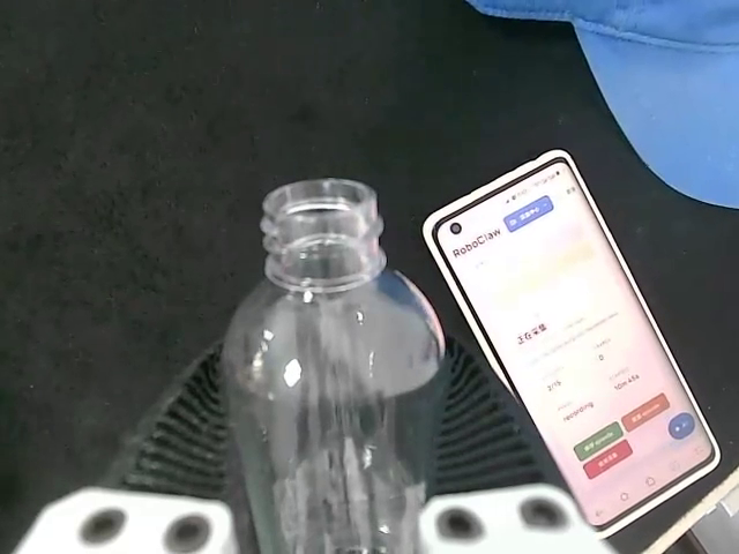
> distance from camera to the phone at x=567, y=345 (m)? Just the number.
0.241
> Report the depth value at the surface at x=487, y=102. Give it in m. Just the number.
0.242
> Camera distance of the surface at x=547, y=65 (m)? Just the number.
0.246
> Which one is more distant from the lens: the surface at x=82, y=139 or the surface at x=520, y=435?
surface at x=82, y=139
